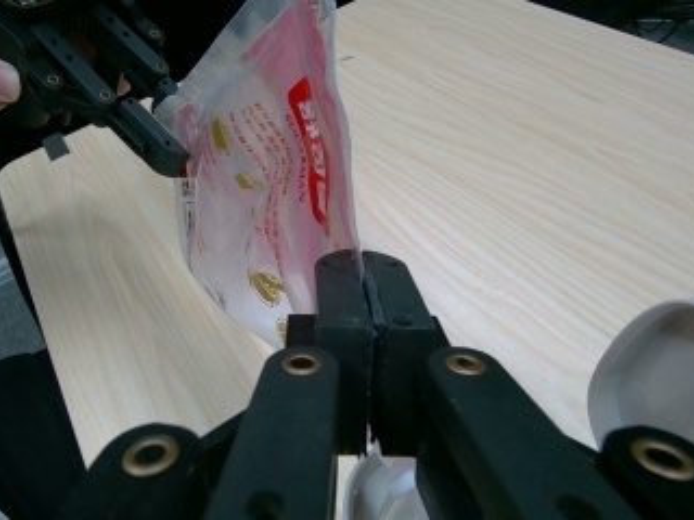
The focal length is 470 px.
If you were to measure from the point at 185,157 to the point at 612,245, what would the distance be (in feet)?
0.92

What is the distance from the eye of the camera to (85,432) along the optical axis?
0.28 metres

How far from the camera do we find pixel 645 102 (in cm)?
41.9

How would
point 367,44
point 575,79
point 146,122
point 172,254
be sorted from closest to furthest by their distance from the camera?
point 146,122 < point 172,254 < point 575,79 < point 367,44

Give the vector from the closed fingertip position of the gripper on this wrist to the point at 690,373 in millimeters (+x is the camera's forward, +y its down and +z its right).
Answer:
(10, 22, 84)

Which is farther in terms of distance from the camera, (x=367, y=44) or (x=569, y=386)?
(x=367, y=44)

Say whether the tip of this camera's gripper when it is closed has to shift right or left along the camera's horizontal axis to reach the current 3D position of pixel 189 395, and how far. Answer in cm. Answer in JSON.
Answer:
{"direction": "left", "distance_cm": 10.0}

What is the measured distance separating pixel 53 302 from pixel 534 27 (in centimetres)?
53.8

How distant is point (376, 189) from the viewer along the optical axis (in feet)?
1.26

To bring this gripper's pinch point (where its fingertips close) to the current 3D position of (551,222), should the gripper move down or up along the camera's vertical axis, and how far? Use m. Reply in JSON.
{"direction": "up", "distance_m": 0.034}

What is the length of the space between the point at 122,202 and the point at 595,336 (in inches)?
14.98

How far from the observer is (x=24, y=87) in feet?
0.75

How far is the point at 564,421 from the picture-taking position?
10.29 inches

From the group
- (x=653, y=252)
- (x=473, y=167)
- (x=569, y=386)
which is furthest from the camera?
(x=473, y=167)

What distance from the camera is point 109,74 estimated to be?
10.04 inches

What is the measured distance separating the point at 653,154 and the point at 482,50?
0.672 feet

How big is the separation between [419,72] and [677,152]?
236 millimetres

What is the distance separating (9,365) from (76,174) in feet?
0.62

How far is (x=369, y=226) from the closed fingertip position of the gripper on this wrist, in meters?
0.25

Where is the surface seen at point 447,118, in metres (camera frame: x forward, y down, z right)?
(0.433, -0.129, 0.090)

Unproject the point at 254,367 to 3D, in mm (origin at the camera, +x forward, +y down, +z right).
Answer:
(297, 68, -59)

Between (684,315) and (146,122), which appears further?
(146,122)

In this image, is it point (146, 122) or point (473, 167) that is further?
point (473, 167)

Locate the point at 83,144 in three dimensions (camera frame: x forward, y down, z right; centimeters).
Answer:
(47.2, -12.1, -27.5)

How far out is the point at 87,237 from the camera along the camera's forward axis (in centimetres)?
38.5

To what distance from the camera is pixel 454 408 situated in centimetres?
6.2

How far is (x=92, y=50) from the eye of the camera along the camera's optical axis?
0.806ft
